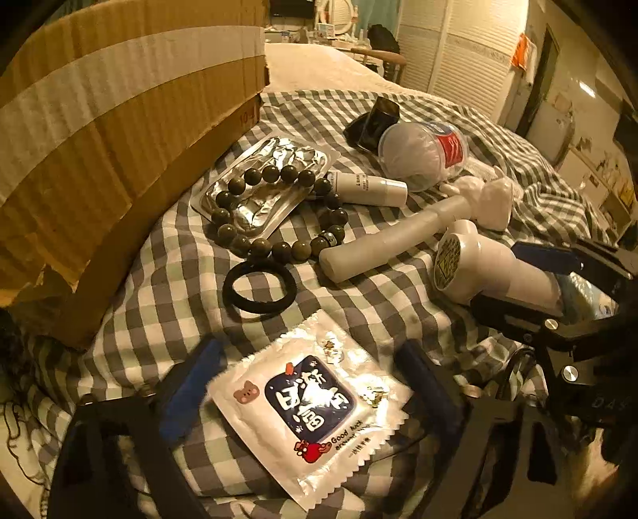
**Does the gap between the lens and the taped cardboard box at column 120, row 132 exceed 35 mm?**
Yes

**pixel column 504, row 145 further from lens than pixel column 348, row 481**
Yes

**How far is it from pixel column 351, row 317 over to pixel column 519, row 234? No need to be exact.**
183 mm

**How far away from the viewer does pixel column 147, row 250 sit? No need to be exact.**
126 mm

**how far away is the taped cardboard box at column 120, row 132 from pixel column 147, row 250
No need to be exact.**
75 mm

